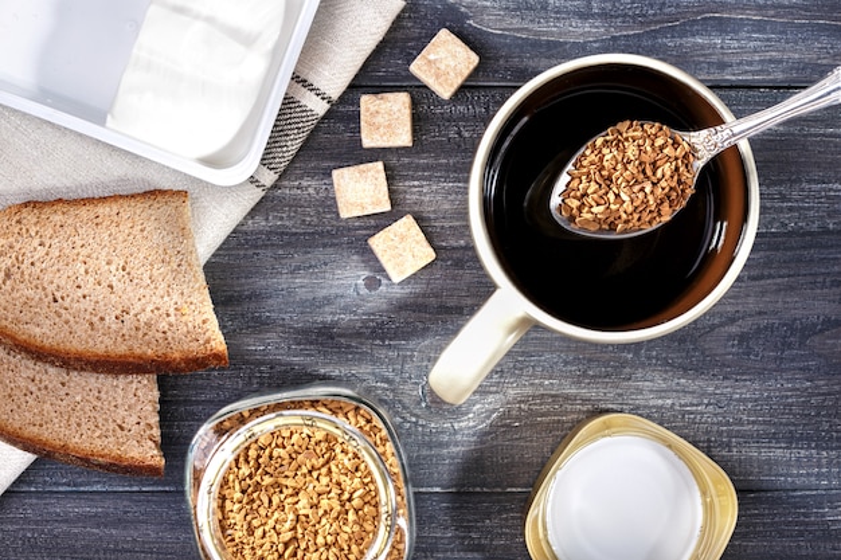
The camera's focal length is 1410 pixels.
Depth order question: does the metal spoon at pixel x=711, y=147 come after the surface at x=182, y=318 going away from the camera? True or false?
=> false
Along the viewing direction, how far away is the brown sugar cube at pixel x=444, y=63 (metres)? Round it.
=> about 0.46 m
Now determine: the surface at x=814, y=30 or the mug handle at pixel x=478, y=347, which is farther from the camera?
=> the surface at x=814, y=30
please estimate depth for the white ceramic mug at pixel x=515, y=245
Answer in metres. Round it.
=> about 0.44 m
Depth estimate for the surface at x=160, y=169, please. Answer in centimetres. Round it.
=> about 47 cm
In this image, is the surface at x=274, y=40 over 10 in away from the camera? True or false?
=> true
